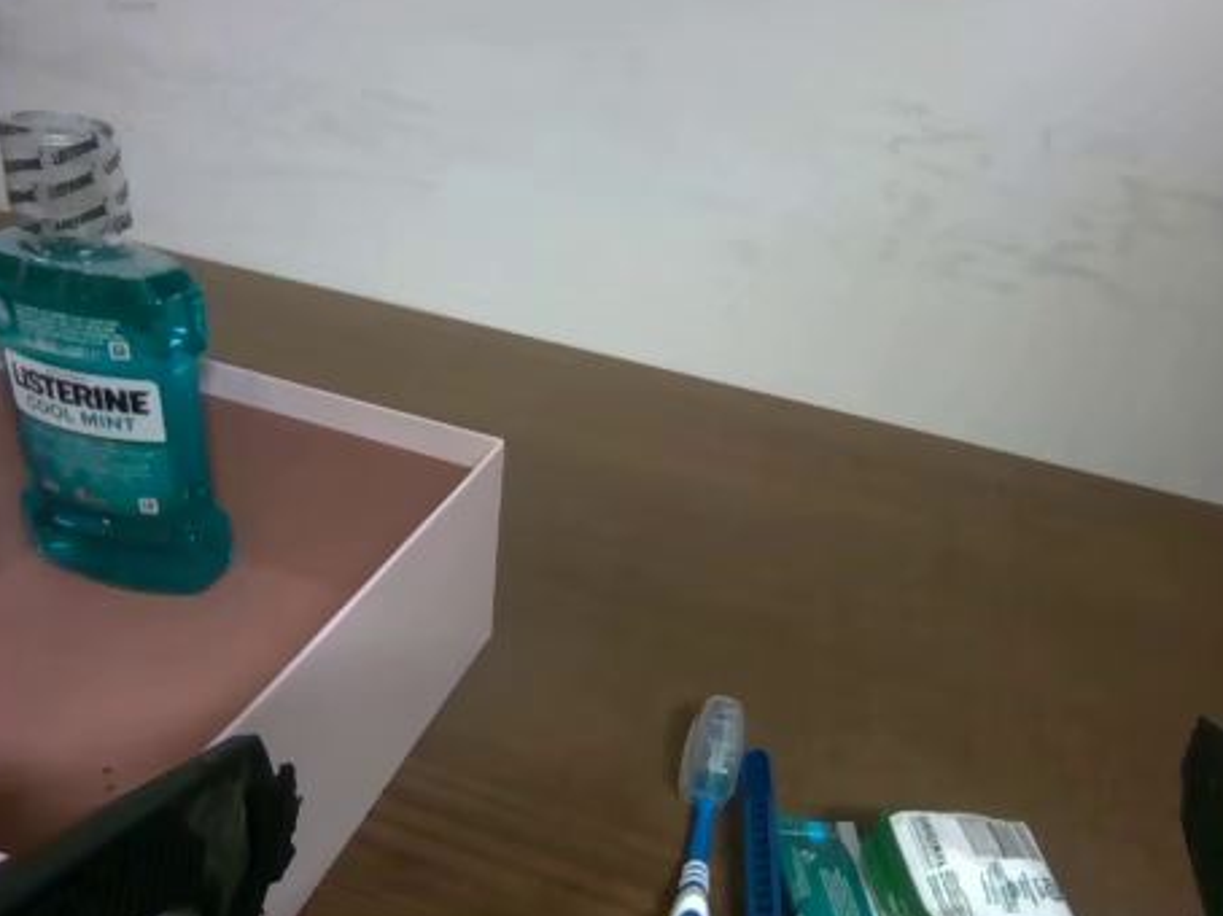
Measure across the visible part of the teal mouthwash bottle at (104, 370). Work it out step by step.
True size ≈ 17.6 cm
Opposite edges: (43, 113), (158, 592)
Apparent size = sqrt((158 - 43)^2 + (592 - 113)^2) = 493 px
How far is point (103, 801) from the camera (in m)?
0.27
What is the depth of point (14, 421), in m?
0.33
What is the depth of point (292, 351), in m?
0.56
